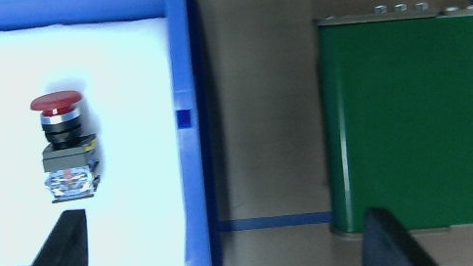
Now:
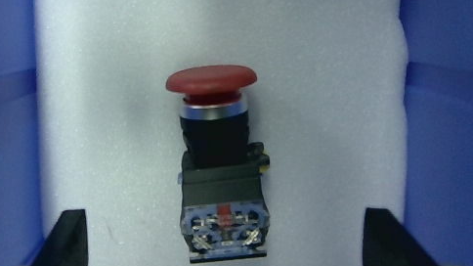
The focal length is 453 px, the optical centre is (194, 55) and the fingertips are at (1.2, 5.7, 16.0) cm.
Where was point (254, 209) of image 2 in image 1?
[84, 171]
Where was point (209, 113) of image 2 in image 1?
[55, 120]
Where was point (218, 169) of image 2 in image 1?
[62, 150]
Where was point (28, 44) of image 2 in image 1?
out of view
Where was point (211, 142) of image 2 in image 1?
[59, 135]
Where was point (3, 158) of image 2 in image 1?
out of view
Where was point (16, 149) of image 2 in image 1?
out of view
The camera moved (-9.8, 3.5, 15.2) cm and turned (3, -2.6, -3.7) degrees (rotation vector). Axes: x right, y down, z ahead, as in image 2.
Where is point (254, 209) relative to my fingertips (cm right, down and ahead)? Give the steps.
Same point in image 1: (84, 171)
Lens distortion: small
Without the rotation = (84, 171) rotated by (-3, 2.6, 3.7) degrees = (96, 189)
Shift in x = 96 - 254 = -158 px
Pixels from centre = 96 - 194 = -98 px
Depth = (focal length · move right - pixels from centre · move ahead) / shift = (453 · (-9.8) - (-98) · 15.2) / (-158) = (-4439.4 - (-1489.6)) / (-158) = -2949.8 / (-158) = 18.7 cm
Right of the camera = (x - centre x) · depth / focal length = (254 - 194) · 18.7 / 453 = 2.5 cm
Down from the camera = (y - centre y) · depth / focal length = (209 - 55) · 18.7 / 453 = 6.4 cm
Offset = (right, down, depth) - fingertips = (2.5, 6.4, 18.7) - (1.2, 5.7, 16.0) = (1.3, 0.7, 2.7) cm
Between the fingers? no
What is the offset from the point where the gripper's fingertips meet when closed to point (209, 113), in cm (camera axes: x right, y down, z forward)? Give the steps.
Same point in image 1: (55, 120)
Lens distortion: small
Without the rotation = (55, 120) rotated by (-3, 2.6, 3.7) degrees = (72, 135)
Shift in x = 72 - 209 = -137 px
Pixels from centre = 72 - 194 = -122 px
Depth = (focal length · move right - pixels from centre · move ahead) / shift = (453 · (-9.8) - (-122) · 15.2) / (-137) = (-4439.4 - (-1854.4)) / (-137) = -2585 / (-137) = 18.9 cm
Right of the camera = (x - centre x) · depth / focal length = (209 - 194) · 18.9 / 453 = 0.6 cm
Down from the camera = (y - centre y) · depth / focal length = (113 - 55) · 18.9 / 453 = 2.4 cm
Offset = (right, down, depth) - fingertips = (0.6, 2.4, 18.9) - (1.2, 5.7, 16.0) = (-0.6, -3.3, 2.9) cm
Between the fingers? no
